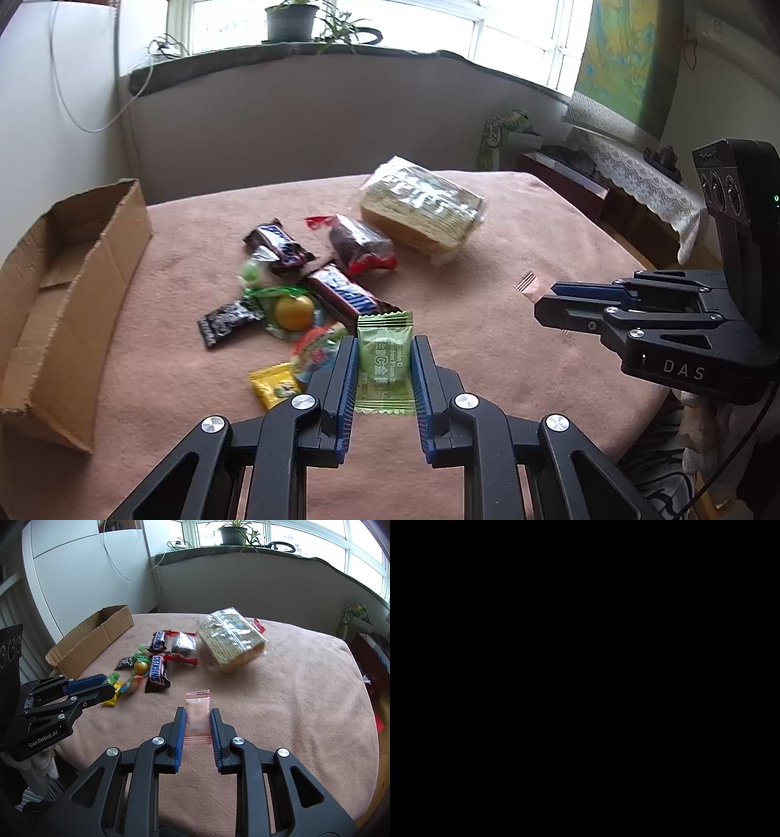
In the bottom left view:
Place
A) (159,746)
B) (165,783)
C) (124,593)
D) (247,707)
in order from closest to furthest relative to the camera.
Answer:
(159,746), (165,783), (247,707), (124,593)

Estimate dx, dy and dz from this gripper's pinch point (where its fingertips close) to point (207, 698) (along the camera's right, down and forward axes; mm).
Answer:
(9, -15, 4)

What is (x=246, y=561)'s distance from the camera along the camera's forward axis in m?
0.527

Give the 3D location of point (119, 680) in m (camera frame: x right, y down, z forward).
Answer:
(-0.137, 0.012, 0.243)

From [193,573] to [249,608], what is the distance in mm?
349

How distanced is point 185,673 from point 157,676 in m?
0.047

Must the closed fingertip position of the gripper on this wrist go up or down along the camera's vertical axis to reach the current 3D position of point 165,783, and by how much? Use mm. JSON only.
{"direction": "down", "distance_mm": 80}

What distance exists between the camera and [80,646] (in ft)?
0.831

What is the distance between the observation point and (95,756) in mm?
147

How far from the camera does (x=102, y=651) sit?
0.319m

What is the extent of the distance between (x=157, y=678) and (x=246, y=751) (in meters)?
0.173

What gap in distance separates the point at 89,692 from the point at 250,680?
0.680ft

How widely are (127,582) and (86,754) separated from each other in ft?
2.374

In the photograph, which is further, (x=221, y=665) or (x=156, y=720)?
(x=221, y=665)

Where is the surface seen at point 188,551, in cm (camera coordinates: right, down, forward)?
(-3.6, -61.7, 56.8)

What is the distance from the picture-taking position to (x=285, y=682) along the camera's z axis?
0.198 meters

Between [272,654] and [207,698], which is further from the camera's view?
[272,654]

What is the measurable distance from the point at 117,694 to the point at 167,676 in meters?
0.089

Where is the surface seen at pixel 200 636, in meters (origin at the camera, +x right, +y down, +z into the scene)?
(0.008, -0.063, 0.253)

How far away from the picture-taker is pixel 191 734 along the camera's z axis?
0.376 ft

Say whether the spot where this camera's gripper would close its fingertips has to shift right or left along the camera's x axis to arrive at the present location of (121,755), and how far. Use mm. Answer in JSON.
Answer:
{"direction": "left", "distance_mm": 42}

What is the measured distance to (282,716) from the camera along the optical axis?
16.2 centimetres

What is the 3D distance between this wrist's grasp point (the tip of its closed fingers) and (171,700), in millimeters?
83

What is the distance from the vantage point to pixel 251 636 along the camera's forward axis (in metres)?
0.206

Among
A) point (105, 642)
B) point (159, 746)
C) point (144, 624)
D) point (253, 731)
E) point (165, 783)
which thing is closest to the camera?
point (159, 746)

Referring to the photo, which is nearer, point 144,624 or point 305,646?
point 305,646

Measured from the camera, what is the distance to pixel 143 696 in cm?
21.3
